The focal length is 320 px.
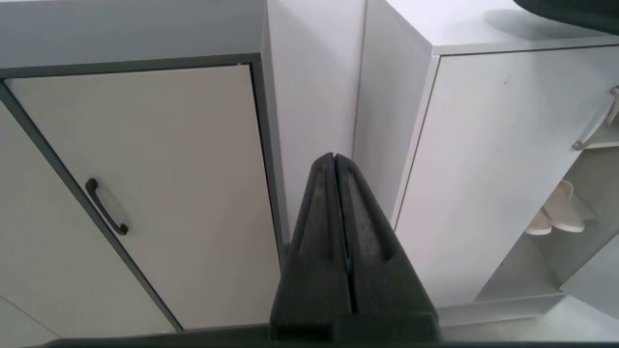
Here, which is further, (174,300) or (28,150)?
(174,300)

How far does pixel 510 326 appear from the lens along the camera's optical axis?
2.667 feet

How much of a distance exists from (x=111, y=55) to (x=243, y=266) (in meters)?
0.36

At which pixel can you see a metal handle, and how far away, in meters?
[579, 145], 0.405 meters

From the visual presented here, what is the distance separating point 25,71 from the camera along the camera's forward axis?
287 millimetres

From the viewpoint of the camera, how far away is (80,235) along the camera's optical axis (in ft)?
1.45

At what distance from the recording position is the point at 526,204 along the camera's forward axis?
488 mm

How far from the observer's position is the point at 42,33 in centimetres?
33.4

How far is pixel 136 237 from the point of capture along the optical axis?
454 millimetres

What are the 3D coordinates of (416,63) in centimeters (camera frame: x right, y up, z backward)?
(11.8, 12.6, -34.6)

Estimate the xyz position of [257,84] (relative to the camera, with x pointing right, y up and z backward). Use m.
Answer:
(-0.051, 0.094, -0.316)

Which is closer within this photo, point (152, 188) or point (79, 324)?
point (152, 188)

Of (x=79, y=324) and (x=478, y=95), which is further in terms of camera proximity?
(x=79, y=324)

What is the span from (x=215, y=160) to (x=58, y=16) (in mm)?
246

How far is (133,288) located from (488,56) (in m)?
0.62

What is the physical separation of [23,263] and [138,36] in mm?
400

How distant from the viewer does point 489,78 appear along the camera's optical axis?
334 mm

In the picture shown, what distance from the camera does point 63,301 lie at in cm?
55.2
